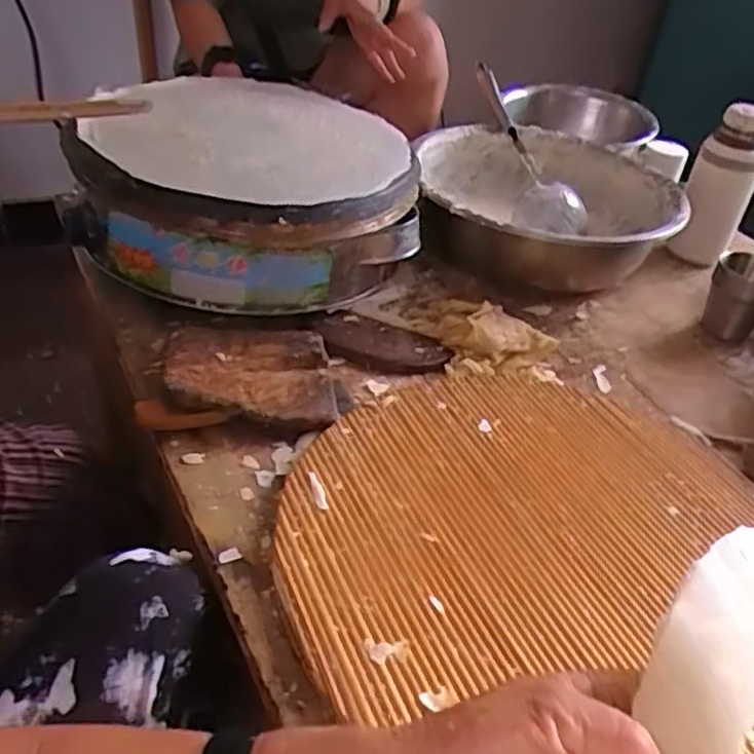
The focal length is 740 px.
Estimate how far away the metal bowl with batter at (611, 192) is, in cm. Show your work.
Endpoints: (413, 145), (689, 220)
Physical size ≈ 38.7 cm
Apparent size = √((689 − 413)² + (220 − 145)²) = 286 px
Distance from the camera = focal length × physical size / apparent size = 740 × 38.7 / 286 = 100.1 cm
